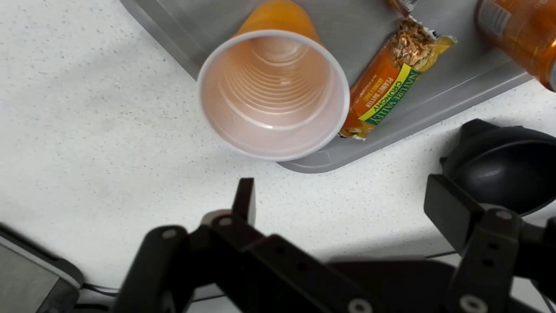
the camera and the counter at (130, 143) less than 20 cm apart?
No.
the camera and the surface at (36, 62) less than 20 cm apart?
No.
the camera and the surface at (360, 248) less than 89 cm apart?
Yes.
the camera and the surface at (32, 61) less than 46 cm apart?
Yes.
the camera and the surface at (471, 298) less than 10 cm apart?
Yes.
